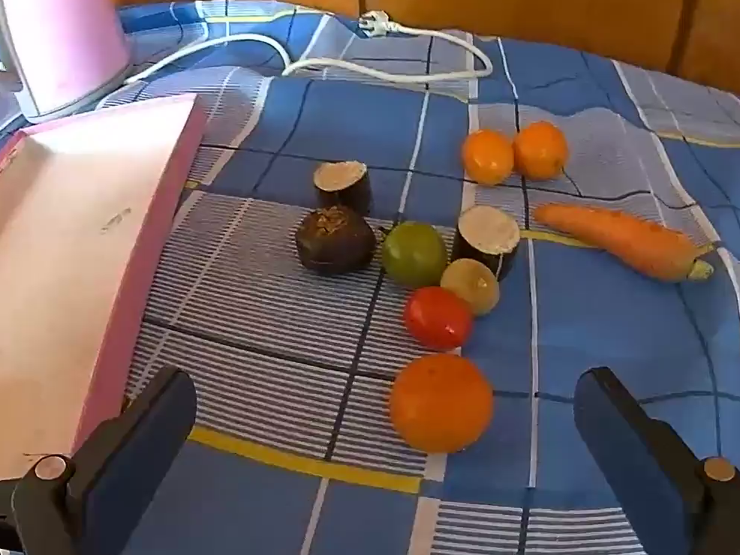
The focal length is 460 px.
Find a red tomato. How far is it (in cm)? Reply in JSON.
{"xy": [437, 316], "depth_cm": 19.7}
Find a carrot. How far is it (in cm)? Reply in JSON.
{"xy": [658, 252], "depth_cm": 22.3}
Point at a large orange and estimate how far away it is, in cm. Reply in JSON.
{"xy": [441, 401], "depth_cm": 15.4}
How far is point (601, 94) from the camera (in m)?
0.386
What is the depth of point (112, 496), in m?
0.061
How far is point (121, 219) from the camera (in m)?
0.262
